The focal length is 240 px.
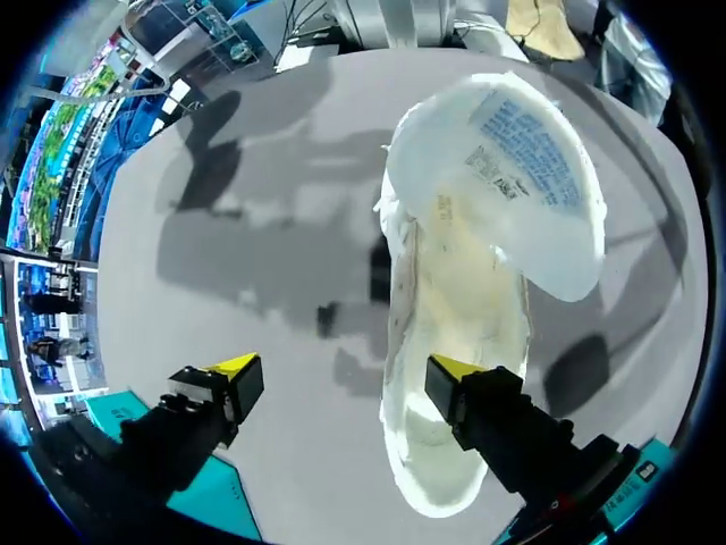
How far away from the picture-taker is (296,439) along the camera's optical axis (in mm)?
211

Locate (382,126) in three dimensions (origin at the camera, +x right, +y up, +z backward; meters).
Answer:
(0.028, 0.149, -0.214)

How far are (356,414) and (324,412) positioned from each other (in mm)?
32

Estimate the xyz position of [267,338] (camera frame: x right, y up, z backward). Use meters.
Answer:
(-0.090, -0.068, -0.226)

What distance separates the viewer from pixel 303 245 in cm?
22.3

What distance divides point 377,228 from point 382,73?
0.683 ft

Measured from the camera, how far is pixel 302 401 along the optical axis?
0.699 ft

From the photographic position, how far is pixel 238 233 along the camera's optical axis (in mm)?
244

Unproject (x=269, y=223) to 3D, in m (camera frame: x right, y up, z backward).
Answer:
(-0.089, 0.051, -0.235)

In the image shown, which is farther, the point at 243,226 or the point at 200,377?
the point at 243,226

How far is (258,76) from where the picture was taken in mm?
273

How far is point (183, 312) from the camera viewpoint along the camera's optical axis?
10.33 inches

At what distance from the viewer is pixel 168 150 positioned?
12.48 inches

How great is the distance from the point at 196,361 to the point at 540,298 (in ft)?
1.30

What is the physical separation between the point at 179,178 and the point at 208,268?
18.3 cm

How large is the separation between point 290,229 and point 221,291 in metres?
0.11

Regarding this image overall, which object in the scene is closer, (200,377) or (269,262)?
(200,377)

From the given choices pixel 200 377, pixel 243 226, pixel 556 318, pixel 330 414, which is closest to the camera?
pixel 200 377

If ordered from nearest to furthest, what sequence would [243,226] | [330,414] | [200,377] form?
[200,377] < [330,414] < [243,226]

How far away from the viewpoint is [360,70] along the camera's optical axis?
0.23 metres

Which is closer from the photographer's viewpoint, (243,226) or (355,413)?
(355,413)

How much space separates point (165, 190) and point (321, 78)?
0.31 meters

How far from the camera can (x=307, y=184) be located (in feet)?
0.75
